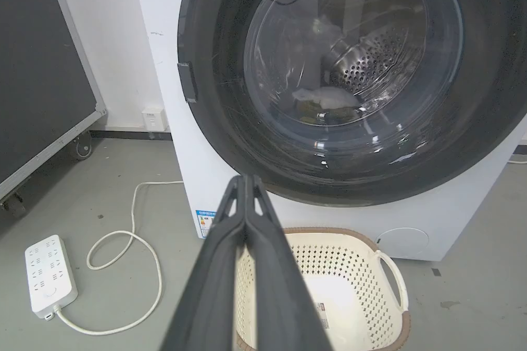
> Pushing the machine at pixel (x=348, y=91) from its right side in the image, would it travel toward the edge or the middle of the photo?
the middle
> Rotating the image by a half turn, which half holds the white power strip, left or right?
right
